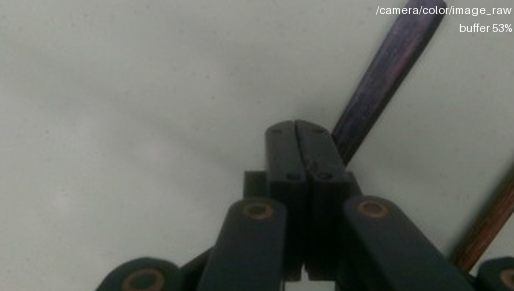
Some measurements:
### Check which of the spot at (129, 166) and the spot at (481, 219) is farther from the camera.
The spot at (129, 166).

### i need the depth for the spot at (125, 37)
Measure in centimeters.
11.1 centimetres.

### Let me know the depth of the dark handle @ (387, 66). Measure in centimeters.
9.6 centimetres.

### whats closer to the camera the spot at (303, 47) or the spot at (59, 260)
The spot at (303, 47).

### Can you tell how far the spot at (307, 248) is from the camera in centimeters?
7.9 centimetres.

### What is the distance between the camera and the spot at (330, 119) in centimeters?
10.3 centimetres.

